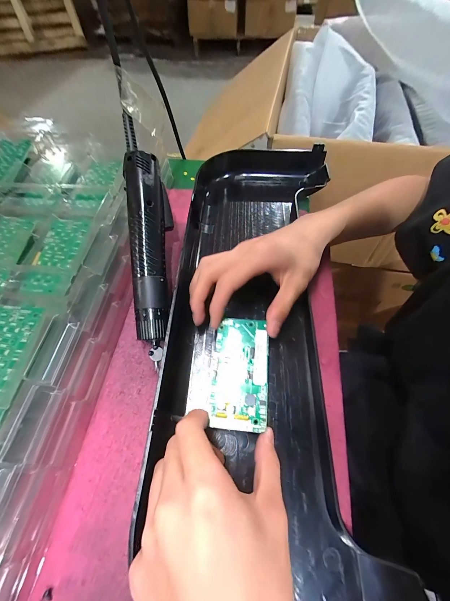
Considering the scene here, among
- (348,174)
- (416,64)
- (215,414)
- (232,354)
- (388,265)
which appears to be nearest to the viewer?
(215,414)

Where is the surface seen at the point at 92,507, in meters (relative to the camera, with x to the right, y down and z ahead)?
(-0.103, 0.160, 0.192)

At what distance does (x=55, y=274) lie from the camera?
24.9 cm

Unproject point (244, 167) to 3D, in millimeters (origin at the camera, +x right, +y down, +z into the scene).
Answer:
(30, -200, 374)

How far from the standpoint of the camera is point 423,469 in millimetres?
268

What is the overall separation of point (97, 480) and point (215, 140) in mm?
867

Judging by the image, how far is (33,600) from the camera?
0.168 metres

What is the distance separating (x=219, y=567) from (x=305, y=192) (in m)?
0.390

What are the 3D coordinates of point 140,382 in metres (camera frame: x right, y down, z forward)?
(-0.082, 0.080, 0.242)

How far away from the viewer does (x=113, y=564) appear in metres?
0.177

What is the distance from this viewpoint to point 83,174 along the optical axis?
326mm

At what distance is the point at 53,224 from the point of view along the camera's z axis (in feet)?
0.915

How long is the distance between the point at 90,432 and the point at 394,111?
0.866 meters

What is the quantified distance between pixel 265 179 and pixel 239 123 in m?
0.427

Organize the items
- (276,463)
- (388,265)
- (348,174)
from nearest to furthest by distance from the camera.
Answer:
1. (276,463)
2. (348,174)
3. (388,265)

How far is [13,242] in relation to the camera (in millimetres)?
271

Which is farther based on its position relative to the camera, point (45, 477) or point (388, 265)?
point (388, 265)

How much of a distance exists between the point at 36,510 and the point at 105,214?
0.931 feet

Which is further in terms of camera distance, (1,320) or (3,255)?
(3,255)

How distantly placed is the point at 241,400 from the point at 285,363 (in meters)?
0.063

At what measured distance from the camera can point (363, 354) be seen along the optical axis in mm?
409

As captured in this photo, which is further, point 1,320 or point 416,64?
point 416,64

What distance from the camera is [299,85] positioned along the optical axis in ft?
1.675
